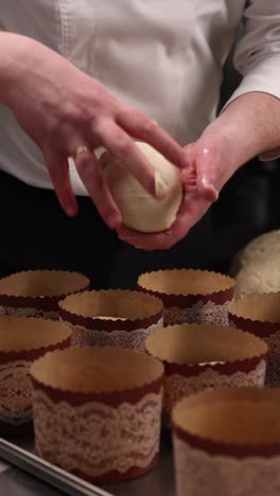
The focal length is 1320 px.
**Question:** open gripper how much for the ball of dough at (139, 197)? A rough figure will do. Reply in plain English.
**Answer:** 0.1 m, roughly.

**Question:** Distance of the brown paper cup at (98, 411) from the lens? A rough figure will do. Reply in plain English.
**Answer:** It's 1.2 m away.

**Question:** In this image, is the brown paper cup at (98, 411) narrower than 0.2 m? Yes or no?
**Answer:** yes

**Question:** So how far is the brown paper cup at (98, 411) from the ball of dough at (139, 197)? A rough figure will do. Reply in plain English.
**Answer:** About 0.3 m, straight-line.

